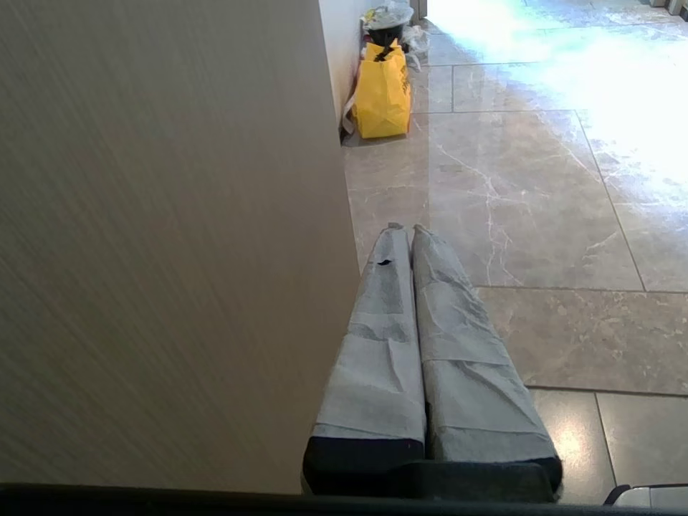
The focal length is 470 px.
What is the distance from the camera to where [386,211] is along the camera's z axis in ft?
4.175

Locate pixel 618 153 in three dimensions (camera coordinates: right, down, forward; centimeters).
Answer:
(80.7, -30.7, 134.1)

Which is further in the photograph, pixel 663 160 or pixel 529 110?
pixel 529 110

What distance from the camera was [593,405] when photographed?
0.801m

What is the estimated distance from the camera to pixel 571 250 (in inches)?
42.67

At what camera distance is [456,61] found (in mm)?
1952

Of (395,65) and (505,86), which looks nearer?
(395,65)

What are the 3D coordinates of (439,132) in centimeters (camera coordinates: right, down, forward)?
(31.8, -41.6, 154.6)

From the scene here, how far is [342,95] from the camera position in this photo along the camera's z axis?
158.1cm

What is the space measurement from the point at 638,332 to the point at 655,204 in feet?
1.456

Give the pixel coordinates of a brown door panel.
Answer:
(120, 250)

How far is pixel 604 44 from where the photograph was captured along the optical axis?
6.304 ft

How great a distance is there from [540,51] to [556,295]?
1384 mm

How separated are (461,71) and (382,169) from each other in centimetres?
75.4

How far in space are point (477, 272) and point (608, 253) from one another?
31.2cm

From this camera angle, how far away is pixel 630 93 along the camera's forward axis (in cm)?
159.4

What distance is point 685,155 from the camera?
4.257 feet

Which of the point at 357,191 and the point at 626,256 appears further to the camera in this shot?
the point at 357,191
